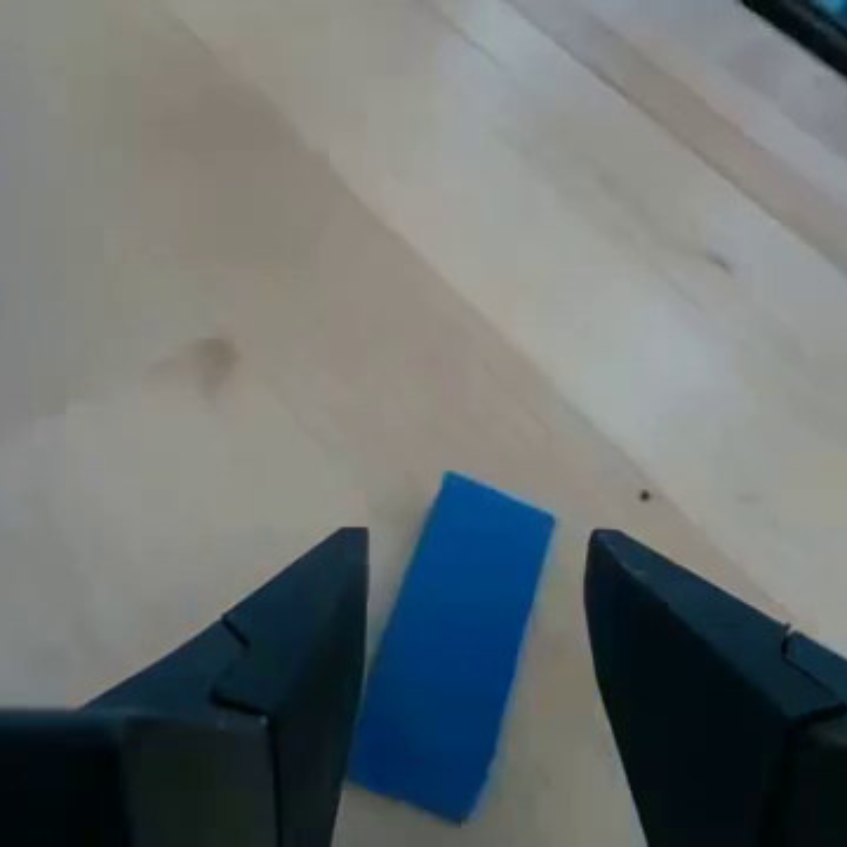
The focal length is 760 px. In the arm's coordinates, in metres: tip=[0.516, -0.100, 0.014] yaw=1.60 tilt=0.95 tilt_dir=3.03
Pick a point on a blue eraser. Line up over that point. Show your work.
Blue eraser: pixel (452, 641)
Spot straight below the gripper: (463, 593)
Offset right in the picture ≈ -0.002 m
Offset up in the picture ≈ -0.007 m
Picture right, in the arm's axes = (cos(yaw), sin(yaw)) = (cos(1.60), sin(1.60)) = (-0.029, 1.000)
Picture up, in the arm's axes = (-sin(yaw), cos(yaw)) = (-1.000, -0.029)
Move = offset right × picture right + offset up × picture up = -0.002 × (-0.029, 1.000) + (-0.007) × (-1.000, -0.029) = (0.007, -0.002) m
New position = tip + move = (0.516, -0.100) + (0.007, -0.002) = (0.523, -0.102) m
Distance to move = √(0.007² + (-0.002)²) = 0.007 m
Lined up before the move (within 0.02 m)? 0.007 < 0.02, so yes
